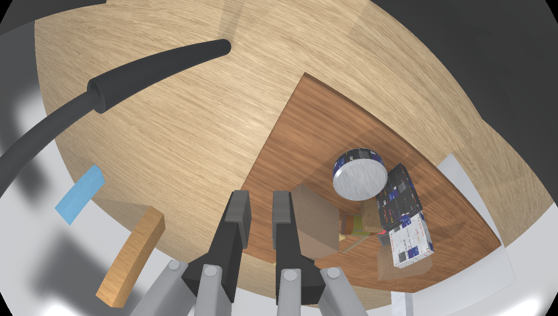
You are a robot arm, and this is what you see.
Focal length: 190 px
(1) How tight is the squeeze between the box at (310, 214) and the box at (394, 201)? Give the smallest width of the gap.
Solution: around 87 millimeters
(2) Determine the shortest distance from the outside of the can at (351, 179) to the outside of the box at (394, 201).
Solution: around 6 millimeters
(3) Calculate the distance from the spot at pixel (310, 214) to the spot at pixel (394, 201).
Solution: around 134 millimeters
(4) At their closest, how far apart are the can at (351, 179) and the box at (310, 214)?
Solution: around 48 millimeters
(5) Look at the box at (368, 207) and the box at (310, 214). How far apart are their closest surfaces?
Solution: around 43 millimeters
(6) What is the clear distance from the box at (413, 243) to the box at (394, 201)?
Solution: around 85 millimeters
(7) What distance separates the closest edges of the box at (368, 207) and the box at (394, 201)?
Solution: around 30 millimeters
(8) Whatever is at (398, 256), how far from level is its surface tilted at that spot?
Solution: around 90°
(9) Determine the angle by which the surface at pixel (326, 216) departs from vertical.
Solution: around 0°
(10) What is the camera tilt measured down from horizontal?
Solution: around 51°
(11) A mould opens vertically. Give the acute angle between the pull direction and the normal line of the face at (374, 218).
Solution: around 90°
